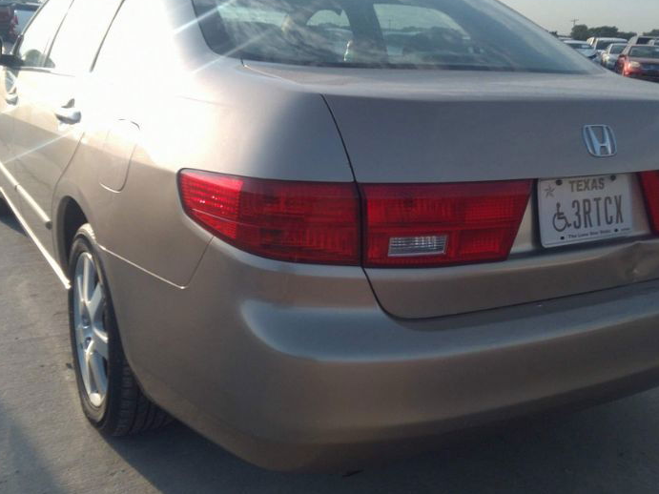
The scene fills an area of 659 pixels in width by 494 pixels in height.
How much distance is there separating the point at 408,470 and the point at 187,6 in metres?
1.68

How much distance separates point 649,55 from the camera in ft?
96.9

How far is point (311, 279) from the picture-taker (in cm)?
201

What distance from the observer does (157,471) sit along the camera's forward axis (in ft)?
9.38

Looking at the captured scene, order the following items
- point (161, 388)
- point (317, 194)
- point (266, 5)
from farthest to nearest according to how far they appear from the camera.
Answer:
point (266, 5)
point (161, 388)
point (317, 194)

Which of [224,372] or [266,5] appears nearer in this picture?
[224,372]

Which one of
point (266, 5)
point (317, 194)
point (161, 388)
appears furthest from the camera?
point (266, 5)

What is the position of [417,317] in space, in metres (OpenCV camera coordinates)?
(0.21, 0.17, 2.09)

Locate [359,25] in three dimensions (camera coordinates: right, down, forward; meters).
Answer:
(0.10, -0.79, 3.02)

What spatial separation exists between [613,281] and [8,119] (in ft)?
10.5

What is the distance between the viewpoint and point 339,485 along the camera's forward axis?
2792 mm

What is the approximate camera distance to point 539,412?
227 cm

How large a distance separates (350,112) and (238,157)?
291mm

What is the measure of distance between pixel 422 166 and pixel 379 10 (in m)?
1.31

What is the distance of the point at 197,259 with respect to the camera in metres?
2.15

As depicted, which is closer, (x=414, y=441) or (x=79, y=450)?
(x=414, y=441)

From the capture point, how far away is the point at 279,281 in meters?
2.01

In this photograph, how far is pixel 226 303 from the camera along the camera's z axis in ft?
6.80

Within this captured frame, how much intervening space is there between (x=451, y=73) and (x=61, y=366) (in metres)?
2.07

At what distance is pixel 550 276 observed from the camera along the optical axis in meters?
2.26

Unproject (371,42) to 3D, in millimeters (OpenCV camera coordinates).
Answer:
(141, -690, 2868)

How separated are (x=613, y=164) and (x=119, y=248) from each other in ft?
4.69

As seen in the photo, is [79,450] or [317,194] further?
[79,450]
